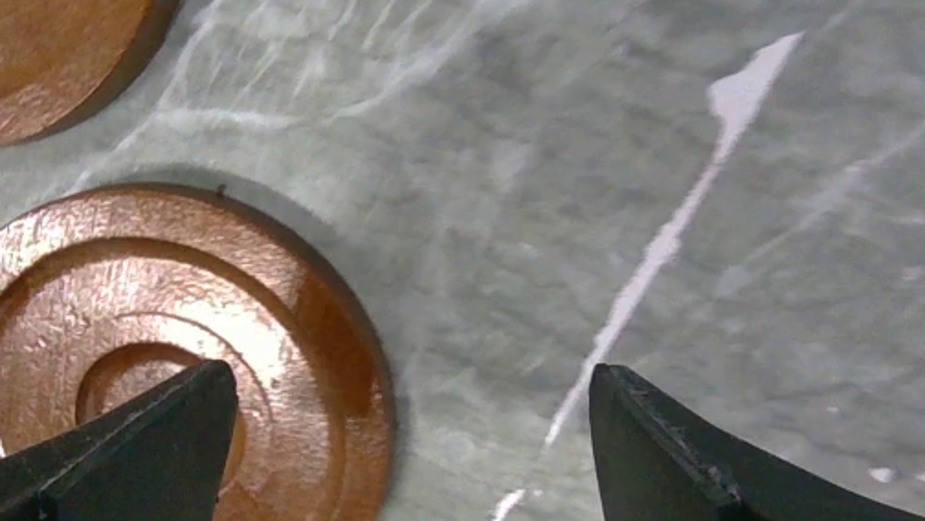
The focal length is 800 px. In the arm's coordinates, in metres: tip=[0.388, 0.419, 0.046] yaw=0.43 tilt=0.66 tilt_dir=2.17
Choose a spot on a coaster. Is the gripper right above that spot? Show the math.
Coaster: at (138, 281)
Spot straight below the gripper: (436, 331)
Error right in the picture ≈ -0.065 m
Error up in the picture ≈ 0.012 m
Picture right, in the arm's axes = (cos(yaw), sin(yaw)) = (cos(0.43), sin(0.43)) = (0.909, 0.417)
Picture up, in the arm's axes = (-sin(yaw), cos(yaw)) = (-0.417, 0.909)
Move = error right × picture right + error up × picture up = -0.065 × (0.909, 0.417) + 0.012 × (-0.417, 0.909) = (-0.064, -0.016) m
Goal = tip + move = (0.388, 0.419) + (-0.064, -0.016) = (0.324, 0.403) m
Distance to move = √((-0.064)² + (-0.016)²) = 0.066 m
Lined up (within 0.02 m)? 0.066 ≥ 0.02, so no
